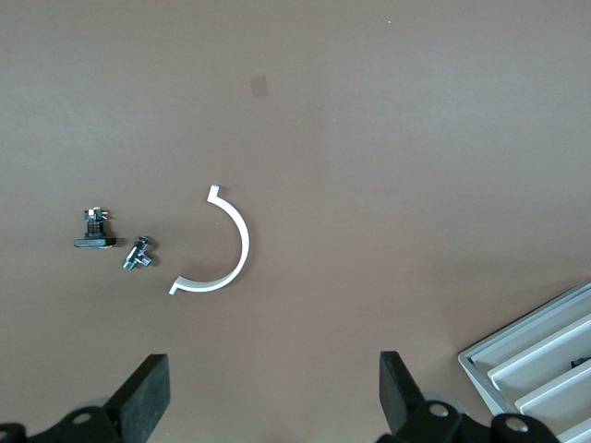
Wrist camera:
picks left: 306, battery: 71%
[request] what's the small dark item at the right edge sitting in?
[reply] It's in the pale tray with divided compartments.
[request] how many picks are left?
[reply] There are 306 picks left.
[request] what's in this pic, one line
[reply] A gripper's view of a mostly bare brownish surface with a white C-shaped piece, two small metallic fittings and part of a divided tray.
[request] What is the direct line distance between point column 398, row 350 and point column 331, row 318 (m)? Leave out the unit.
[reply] 0.134
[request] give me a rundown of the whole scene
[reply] A plain brownish surface has a white curved strip and two small black-and-metallic fittings lying on it, toward the left. A pale compartmented tray comes in at the lower right with a small dark item inside. Two black gripper fingers show along the bottom edge.
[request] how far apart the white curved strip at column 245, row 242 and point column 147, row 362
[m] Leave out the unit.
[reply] 0.441
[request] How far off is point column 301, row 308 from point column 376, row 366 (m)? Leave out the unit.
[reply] 0.174
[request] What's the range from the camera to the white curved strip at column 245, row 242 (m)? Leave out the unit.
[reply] 0.580
